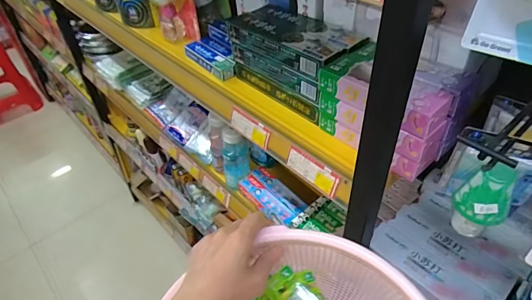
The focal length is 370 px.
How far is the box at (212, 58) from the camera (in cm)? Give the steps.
Edge pixels: (187, 43), (234, 76)
Actual span ≈ 10.8 cm
Apparent span = √((234 − 187)² + (76 − 43)²) = 57 px
Distance = focal length × actual span ÷ apparent span = 370 × 10.8 ÷ 57 = 70.1 cm
